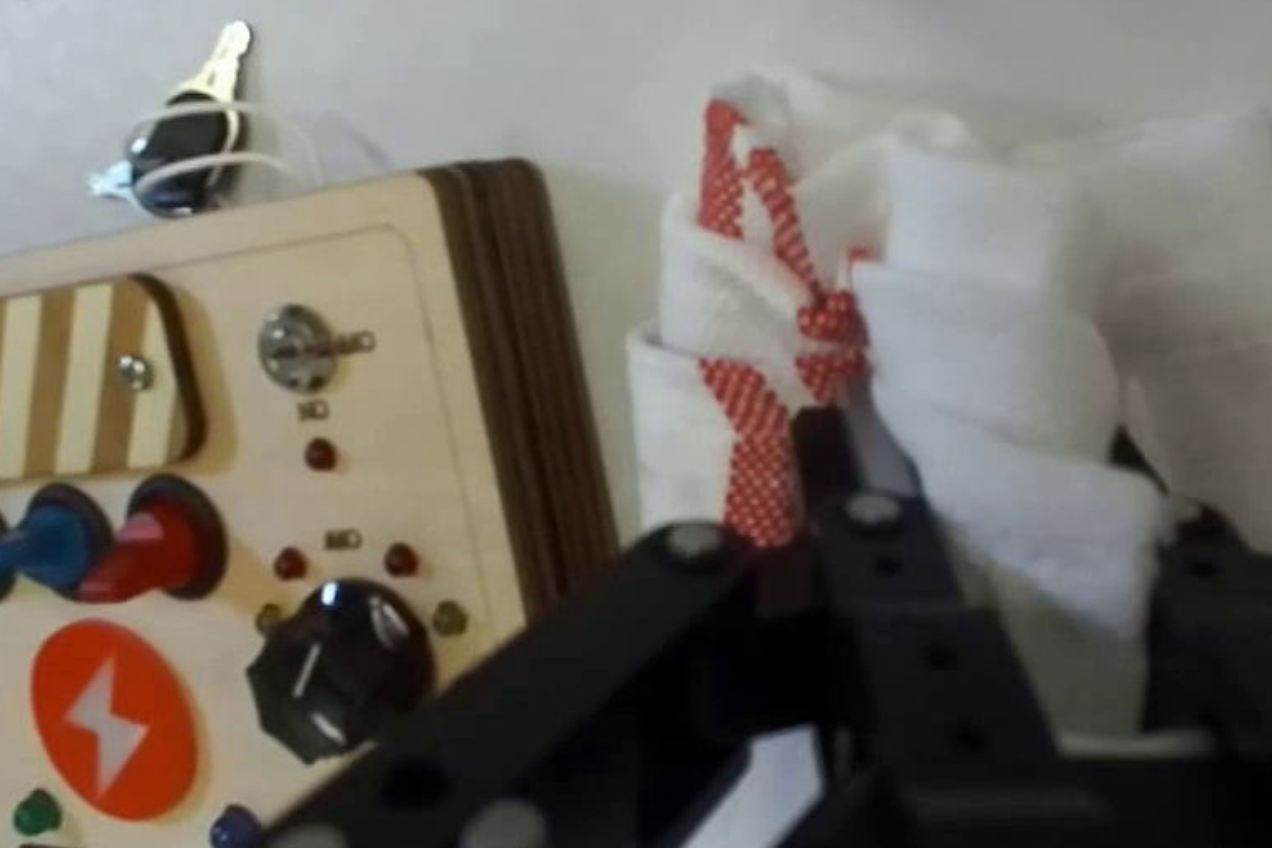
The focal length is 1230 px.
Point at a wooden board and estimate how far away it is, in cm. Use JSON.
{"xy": [415, 258], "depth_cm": 18.4}
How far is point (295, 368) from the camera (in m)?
0.19
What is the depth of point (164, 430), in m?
0.21
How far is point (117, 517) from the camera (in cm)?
22.1
